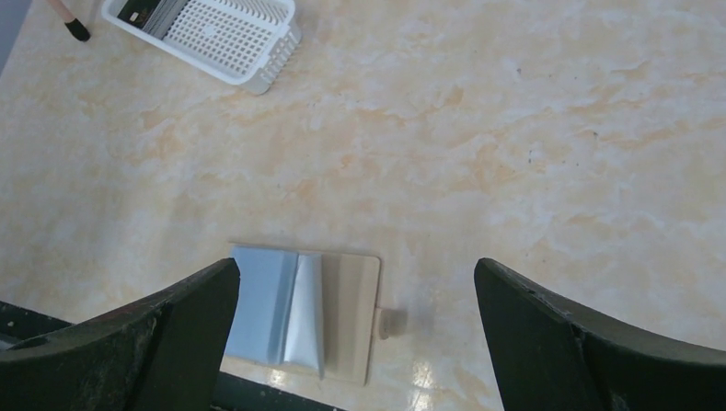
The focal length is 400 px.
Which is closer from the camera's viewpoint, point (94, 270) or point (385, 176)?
point (385, 176)

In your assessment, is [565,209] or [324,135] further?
[324,135]

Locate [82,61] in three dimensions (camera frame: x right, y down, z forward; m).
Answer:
(-0.382, -0.197, 0.543)

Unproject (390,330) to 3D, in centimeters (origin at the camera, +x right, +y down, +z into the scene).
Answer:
(2.2, 10.1, 31.8)

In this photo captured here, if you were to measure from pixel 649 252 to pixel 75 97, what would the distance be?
0.66 m

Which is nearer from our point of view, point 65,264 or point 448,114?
point 448,114

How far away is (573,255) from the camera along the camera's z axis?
290mm

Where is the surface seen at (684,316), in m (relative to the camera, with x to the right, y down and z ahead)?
(0.214, 0.074, 0.259)

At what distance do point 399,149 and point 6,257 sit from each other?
1.641ft

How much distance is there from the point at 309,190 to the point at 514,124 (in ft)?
0.62

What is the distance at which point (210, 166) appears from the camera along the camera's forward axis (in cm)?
42.2

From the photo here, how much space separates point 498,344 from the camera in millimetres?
123

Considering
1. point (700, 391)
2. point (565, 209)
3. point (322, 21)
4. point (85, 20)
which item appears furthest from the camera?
point (85, 20)

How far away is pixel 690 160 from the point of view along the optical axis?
0.927 feet

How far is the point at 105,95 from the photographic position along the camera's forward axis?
1.669 feet

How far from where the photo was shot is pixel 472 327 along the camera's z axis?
0.30 metres

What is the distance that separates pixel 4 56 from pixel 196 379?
0.77 metres

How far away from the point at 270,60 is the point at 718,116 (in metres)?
0.37

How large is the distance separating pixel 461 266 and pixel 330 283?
0.11 meters

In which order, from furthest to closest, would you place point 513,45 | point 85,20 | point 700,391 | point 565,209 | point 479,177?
point 85,20, point 513,45, point 479,177, point 565,209, point 700,391

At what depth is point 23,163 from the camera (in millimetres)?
524

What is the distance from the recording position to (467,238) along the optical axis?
1.042 feet

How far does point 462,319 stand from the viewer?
11.92 inches
